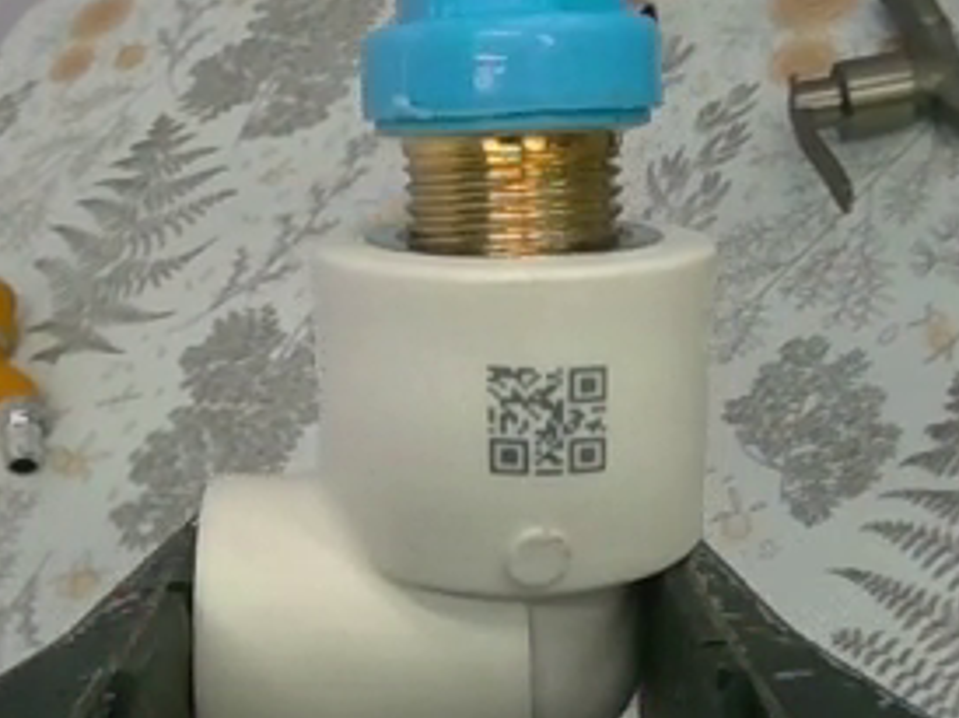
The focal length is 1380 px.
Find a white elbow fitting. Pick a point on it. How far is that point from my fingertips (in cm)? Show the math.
Where the fingertips would meet: pixel (439, 567), depth ≈ 14.9 cm
White elbow fitting: pixel (411, 607), depth ≈ 12.3 cm
Forward = object depth − fingertip depth = 12.3 − 14.9 = -2.6 cm
Right of the fingertips ≈ -0.2 cm
Down from the fingertips ≈ 0.0 cm
Straight-line distance = √(forward² + right² + down²) = √((-2.6)² + (-0.2)² + 0.0²) = 2.6 cm
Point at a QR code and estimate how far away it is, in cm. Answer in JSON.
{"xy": [544, 418], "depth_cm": 11.5}
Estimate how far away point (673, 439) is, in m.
0.12
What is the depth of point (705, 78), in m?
0.58
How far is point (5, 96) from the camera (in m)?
0.76
